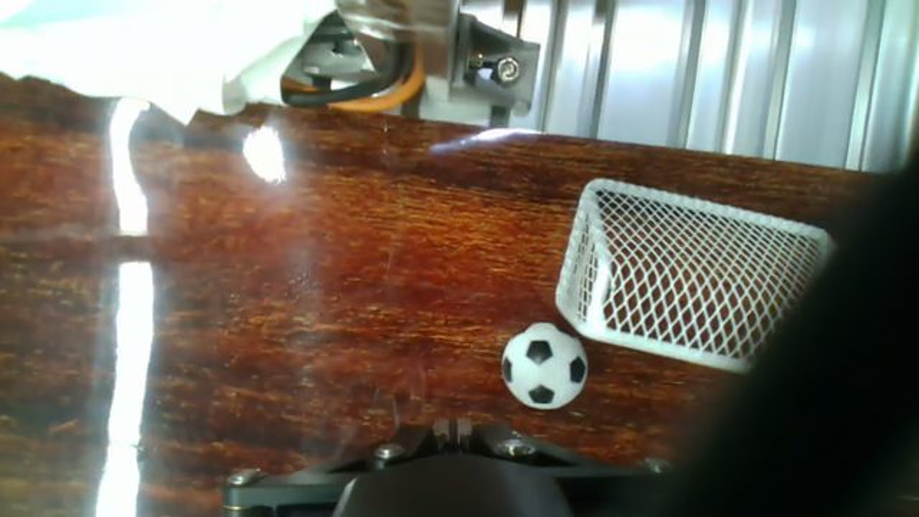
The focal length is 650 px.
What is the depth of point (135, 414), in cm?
29.1
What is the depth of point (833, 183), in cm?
29.1
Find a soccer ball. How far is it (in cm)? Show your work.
Location: (543, 361)
Opposite edges: (514, 336), (575, 397)
Size in the image = √((575 − 514)² + (397 − 336)²) = 86 px
Real size ≈ 3.4 cm
Depth = focal length × real size / size in the image = 650 × 3.4 / 86 = 25.7 cm
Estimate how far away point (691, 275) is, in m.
0.29
